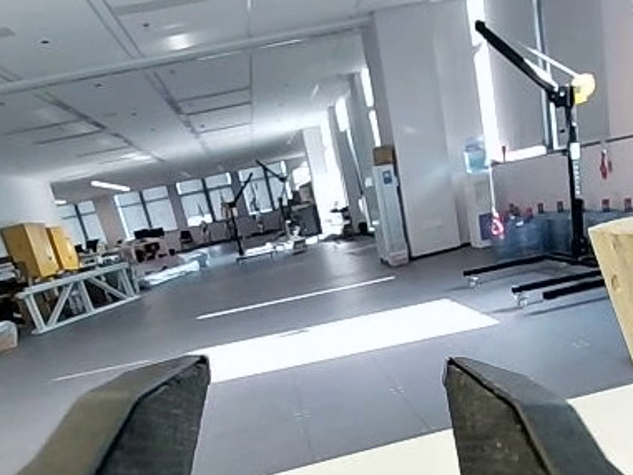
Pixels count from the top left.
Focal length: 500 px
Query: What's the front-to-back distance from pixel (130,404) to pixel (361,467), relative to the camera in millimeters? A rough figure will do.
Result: about 370 millimeters
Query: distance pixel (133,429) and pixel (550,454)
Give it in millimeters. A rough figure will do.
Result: about 55 millimeters
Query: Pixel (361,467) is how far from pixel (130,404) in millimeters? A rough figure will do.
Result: about 421 millimeters
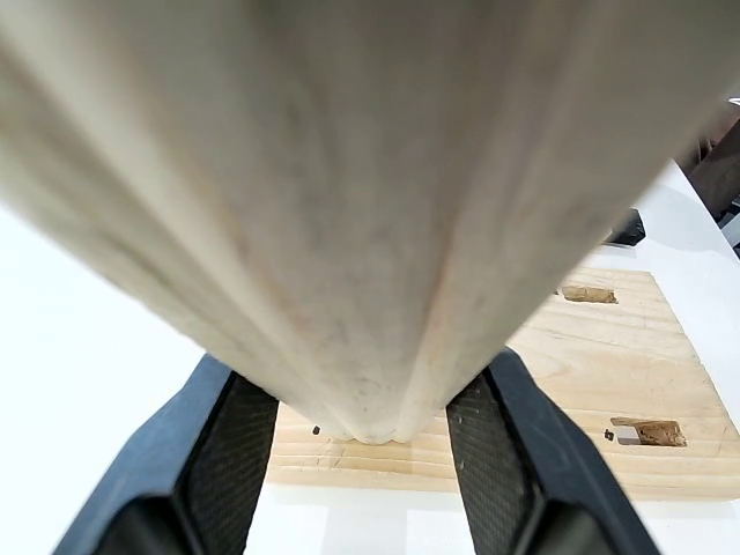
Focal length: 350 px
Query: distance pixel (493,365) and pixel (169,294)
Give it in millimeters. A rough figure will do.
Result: about 61 millimeters
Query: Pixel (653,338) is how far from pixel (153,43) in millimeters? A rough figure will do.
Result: about 223 millimeters
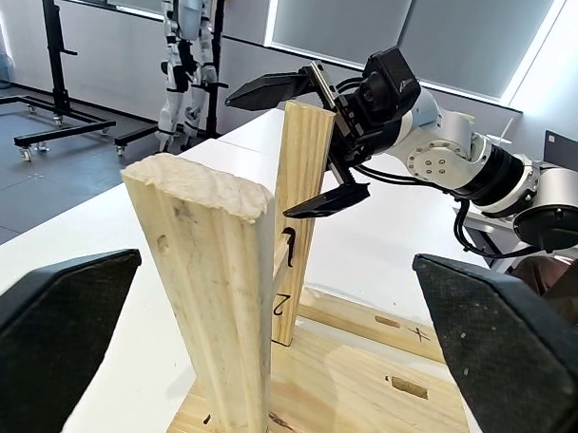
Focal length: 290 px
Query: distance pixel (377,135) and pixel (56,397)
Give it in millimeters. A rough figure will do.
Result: about 260 millimeters
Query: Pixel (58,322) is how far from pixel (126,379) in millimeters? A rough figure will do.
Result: about 233 millimeters
